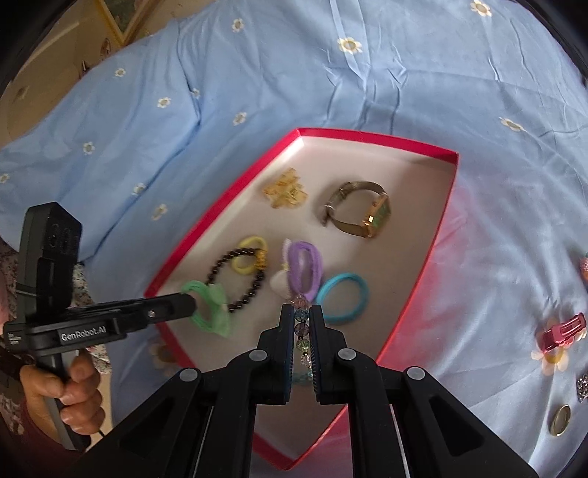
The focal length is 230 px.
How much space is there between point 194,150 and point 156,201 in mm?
187

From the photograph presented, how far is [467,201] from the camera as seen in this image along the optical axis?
163mm

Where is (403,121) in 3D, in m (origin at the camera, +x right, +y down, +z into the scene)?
(0.146, -0.182, 0.252)

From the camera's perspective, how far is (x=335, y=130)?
0.803 ft

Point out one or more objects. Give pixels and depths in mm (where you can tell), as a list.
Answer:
- green hair tie [213, 307]
- gold brooch [286, 188]: 216 mm
- silver chain [583, 382]
- blue hair tie [342, 298]
- pink hair clip [562, 331]
- red-rimmed box [379, 138]: 216 mm

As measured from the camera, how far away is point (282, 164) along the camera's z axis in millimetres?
279

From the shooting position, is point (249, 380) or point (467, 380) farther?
point (467, 380)

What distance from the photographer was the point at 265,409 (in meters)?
0.127

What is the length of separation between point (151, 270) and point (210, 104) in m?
0.569

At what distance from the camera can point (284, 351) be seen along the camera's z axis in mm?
81

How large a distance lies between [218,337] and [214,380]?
113 millimetres

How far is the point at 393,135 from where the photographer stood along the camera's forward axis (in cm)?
25.7

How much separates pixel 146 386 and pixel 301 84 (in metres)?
0.561

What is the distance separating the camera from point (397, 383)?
0.212 feet

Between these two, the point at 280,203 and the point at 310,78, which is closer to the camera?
the point at 280,203

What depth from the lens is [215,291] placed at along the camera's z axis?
174 mm

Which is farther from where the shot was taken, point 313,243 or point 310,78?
point 310,78

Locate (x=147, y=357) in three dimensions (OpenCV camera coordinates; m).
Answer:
(-0.150, 0.105, 0.168)
